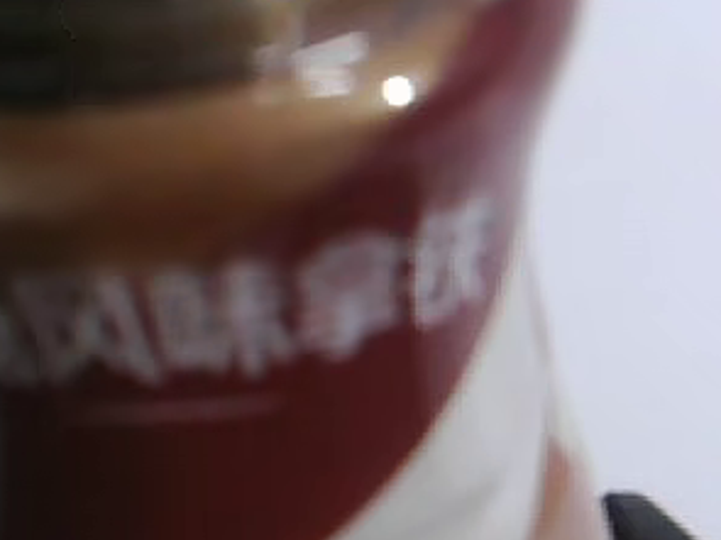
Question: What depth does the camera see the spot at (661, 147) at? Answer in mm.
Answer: 512mm

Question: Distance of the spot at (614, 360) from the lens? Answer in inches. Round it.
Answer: 20in

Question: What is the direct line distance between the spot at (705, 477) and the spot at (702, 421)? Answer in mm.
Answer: 23mm

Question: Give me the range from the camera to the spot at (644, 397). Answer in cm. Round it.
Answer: 50cm

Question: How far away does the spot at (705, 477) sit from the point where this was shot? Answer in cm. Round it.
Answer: 49cm

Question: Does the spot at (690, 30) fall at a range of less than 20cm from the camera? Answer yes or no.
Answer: no

